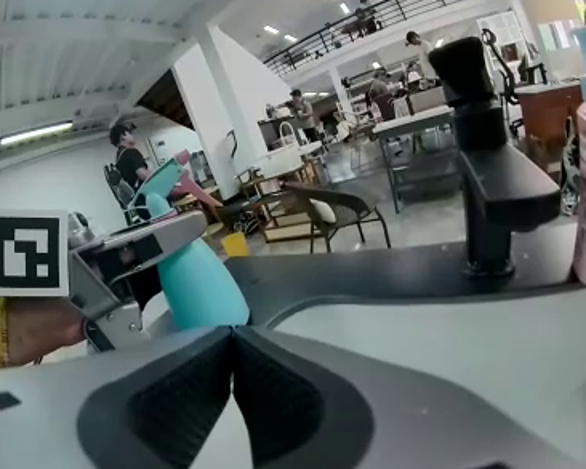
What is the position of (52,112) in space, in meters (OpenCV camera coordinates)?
(-3.388, -1.731, 2.104)

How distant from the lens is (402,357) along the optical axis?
0.19m

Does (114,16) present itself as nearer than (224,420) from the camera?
No

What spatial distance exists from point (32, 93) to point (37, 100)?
0.22m

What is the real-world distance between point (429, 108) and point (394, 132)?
46.7cm

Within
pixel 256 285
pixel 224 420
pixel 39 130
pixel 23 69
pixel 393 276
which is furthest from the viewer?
pixel 39 130

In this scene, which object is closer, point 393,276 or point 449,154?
point 393,276

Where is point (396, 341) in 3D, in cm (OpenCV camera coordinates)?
(9.2, 9.3, 20.6)

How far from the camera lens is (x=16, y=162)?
93.75 inches

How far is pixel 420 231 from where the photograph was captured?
181.5 cm

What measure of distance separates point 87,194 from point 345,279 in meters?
5.16

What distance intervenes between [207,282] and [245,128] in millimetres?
2738

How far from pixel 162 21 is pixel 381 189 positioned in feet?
10.56

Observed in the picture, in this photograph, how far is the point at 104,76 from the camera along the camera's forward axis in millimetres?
2349

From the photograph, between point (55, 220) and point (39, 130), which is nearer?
point (55, 220)

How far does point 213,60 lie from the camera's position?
90.31 inches

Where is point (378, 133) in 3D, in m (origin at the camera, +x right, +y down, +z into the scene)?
(0.764, -0.842, 1.996)

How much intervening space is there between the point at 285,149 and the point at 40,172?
4.52 m

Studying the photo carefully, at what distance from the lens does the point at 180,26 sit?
216.4cm

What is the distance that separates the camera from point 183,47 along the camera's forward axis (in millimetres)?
2365

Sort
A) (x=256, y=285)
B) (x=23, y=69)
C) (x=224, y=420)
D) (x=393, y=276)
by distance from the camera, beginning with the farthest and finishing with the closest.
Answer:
(x=23, y=69) > (x=256, y=285) > (x=393, y=276) > (x=224, y=420)

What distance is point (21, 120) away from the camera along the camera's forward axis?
179.0cm

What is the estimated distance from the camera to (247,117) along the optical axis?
259.6 centimetres
